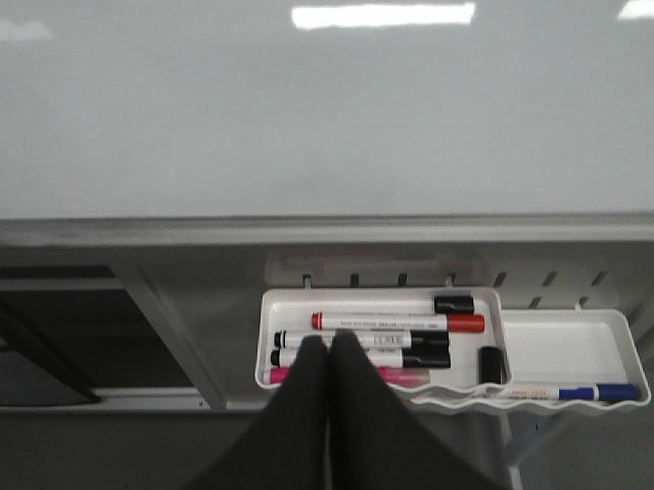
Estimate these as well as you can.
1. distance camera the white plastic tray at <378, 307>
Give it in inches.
16.7
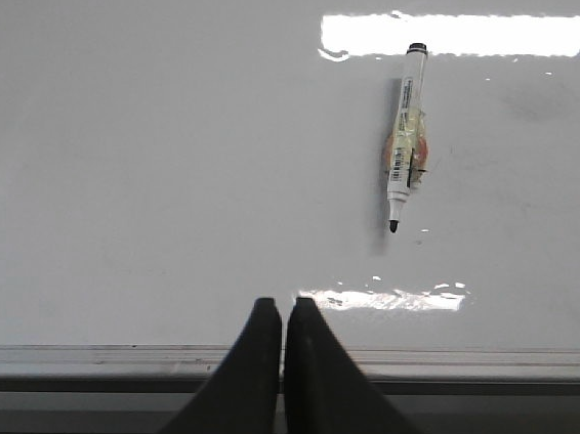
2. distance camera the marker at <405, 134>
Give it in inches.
13.3
